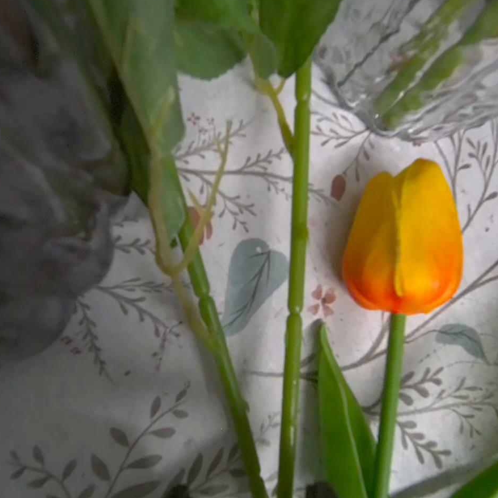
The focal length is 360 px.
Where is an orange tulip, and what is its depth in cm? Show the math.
Location: (403, 249)
Edges: (397, 313), (413, 163)
Apparent size = √((413 − 397)² + (313 − 163)²) = 151 px
Actual size ≈ 4.2 cm
Distance from the camera = focal length × actual size / apparent size = 360 × 4.2 / 151 = 10.0 cm
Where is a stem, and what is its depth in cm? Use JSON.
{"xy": [301, 140], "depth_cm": 11.1}
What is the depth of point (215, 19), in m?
0.090
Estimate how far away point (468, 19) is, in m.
0.082
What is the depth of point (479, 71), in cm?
9.2
